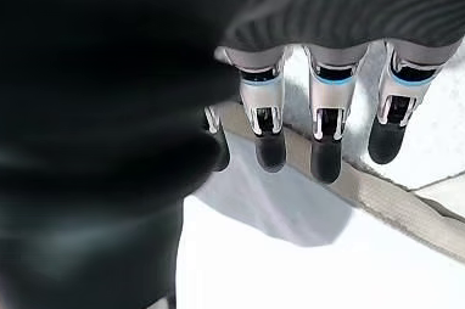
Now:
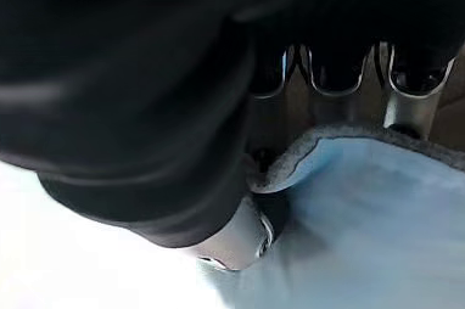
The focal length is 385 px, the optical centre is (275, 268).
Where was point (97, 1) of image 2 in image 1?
on the gripper
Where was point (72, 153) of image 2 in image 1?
on the gripper
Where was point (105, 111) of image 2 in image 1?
on the gripper
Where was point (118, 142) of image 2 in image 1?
on the gripper
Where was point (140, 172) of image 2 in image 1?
on the gripper
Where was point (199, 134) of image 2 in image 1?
on the gripper
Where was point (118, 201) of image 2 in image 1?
on the gripper
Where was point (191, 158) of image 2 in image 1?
on the gripper
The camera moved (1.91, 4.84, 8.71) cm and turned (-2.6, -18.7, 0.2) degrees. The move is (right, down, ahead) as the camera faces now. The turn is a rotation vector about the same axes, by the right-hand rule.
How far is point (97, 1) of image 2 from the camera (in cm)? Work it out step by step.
In image 1: it moves with the camera, so can't triangulate
Depth by eye ~ 4.8 cm
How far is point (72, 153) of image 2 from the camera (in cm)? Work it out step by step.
In image 1: it moves with the camera, so can't triangulate
Depth by eye ~ 5.6 cm
